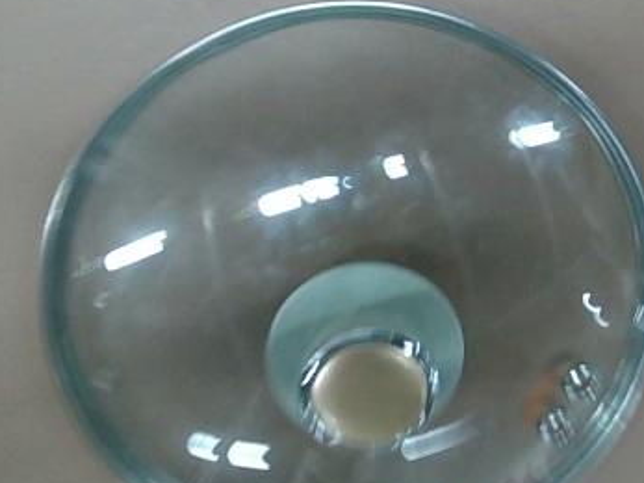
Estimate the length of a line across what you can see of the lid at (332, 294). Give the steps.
Physical size ≈ 23.7 cm
Endpoints: (85, 432), (614, 138)
Size in the image = √((614 − 85)² + (432 − 138)²) = 605 px
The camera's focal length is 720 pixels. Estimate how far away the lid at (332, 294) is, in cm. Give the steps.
Depth = focal length × physical size ÷ size in the image = 720 × 23.7 ÷ 605 = 28.2 cm
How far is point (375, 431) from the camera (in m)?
0.236
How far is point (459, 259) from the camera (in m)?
0.280
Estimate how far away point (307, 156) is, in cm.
26.5
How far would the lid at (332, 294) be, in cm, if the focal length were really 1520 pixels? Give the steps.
Depth = focal length × physical size ÷ size in the image = 1520 × 23.7 ÷ 605 = 59.5 cm
